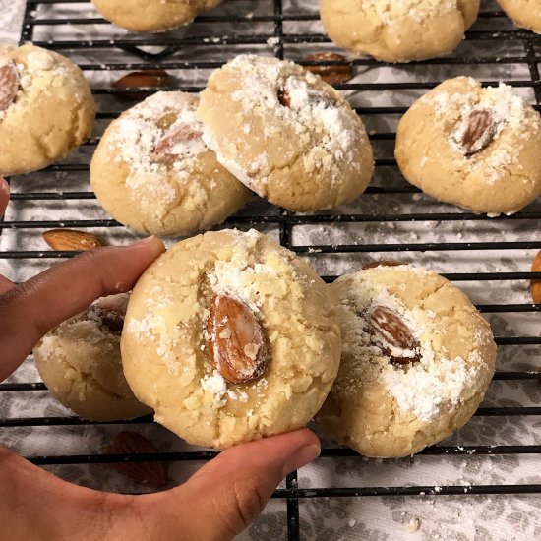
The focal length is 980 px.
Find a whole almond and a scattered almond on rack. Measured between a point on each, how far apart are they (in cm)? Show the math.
Whole almond: pixel (235, 340), depth ≈ 25.5 cm
Scattered almond on rack: pixel (72, 240), depth ≈ 33.3 cm
Difference across the image ≈ 6.5 cm
Depth difference = 33.3 − 25.5 = 7.8 cm
Distance = √(difference across the image² + depth difference²) = √(6.5² + 7.8²) = 10.2 cm
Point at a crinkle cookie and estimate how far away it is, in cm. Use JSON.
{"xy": [231, 338], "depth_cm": 25.6}
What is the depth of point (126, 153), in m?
0.32
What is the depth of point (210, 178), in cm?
31.5
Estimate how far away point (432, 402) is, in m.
0.28
